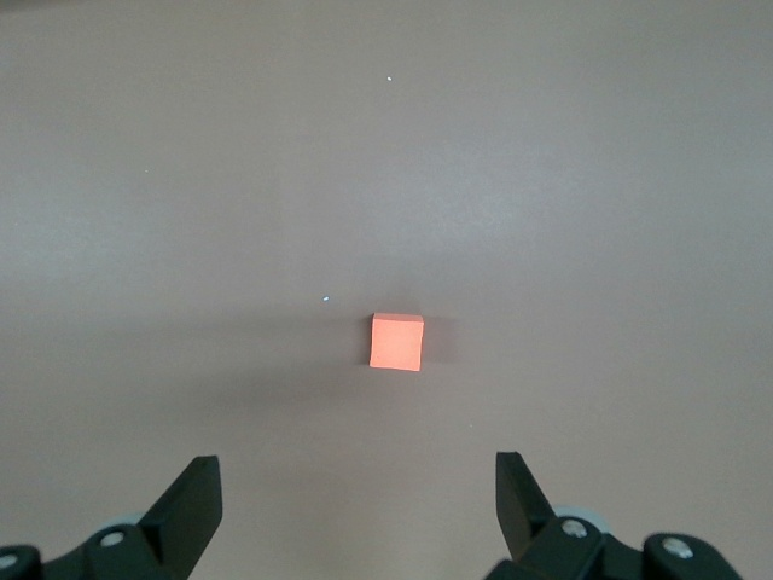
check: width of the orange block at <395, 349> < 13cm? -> Yes
